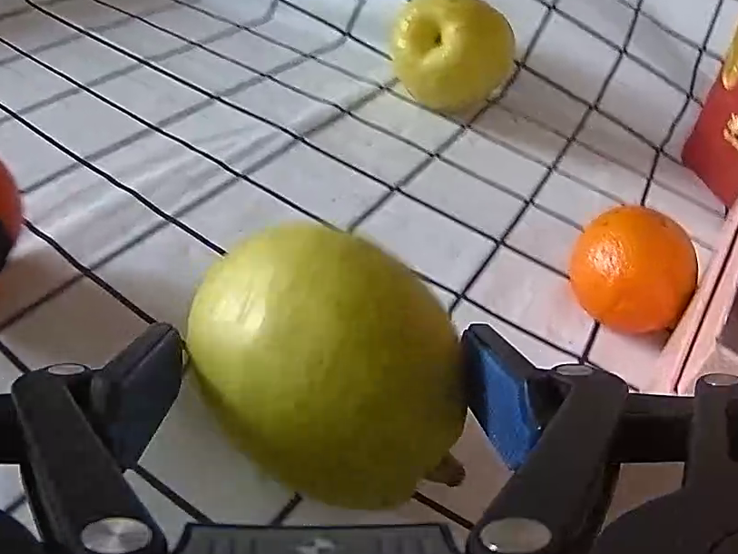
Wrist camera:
Operator: Horizontally in the camera view, the space between the yellow-green apple at (452, 52) and the big green fruit at (328, 365) lies on which side of the yellow-green apple at (452, 52), left or right?
1: left
2: right
Robot: 1
Operator: If a cursor that belongs on the big green fruit at (328, 365) sat on the yellow-green apple at (452, 52) instead, which way would it be off, right or left?
1: left
2: right
Robot: 2
Operator: If this scene were split into depth-ordered layers for compositing, would the layer for the big green fruit at (328, 365) sit above the layer for the yellow-green apple at (452, 52)?
1: yes
2: no
Robot: 1
Operator: Viewed upside down, would the big green fruit at (328, 365) look higher in the photo than the yellow-green apple at (452, 52)?
1: no
2: yes
Robot: 2
